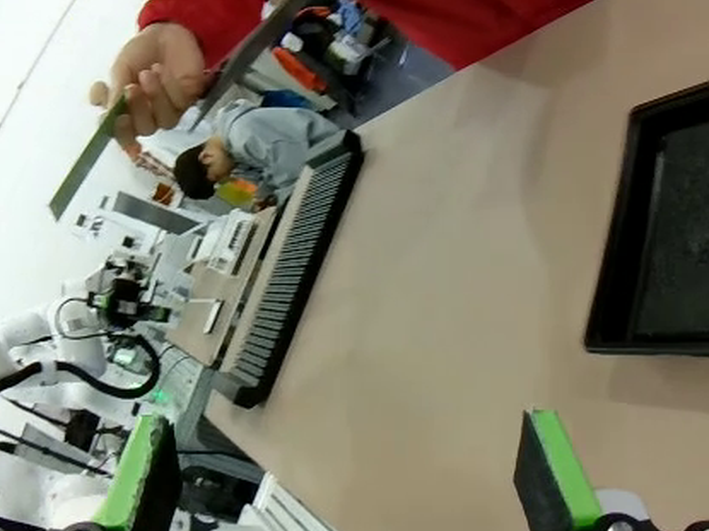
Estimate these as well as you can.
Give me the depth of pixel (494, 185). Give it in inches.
24.2 in
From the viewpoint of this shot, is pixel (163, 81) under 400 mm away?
no
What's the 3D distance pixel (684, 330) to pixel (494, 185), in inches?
12.4 in
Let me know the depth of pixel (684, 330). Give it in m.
0.328 m
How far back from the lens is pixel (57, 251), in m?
4.881 m
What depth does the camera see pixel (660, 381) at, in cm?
34.4 cm
